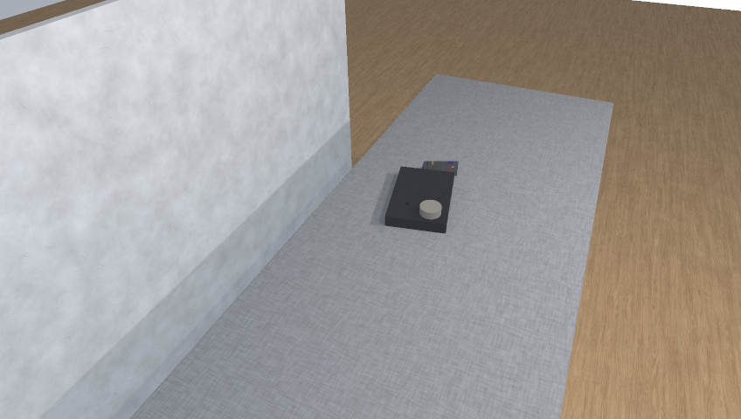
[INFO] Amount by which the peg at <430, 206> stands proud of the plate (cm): 1.6
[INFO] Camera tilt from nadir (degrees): 52
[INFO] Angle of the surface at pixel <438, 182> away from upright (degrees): 90
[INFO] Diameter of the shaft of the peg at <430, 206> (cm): 4.2
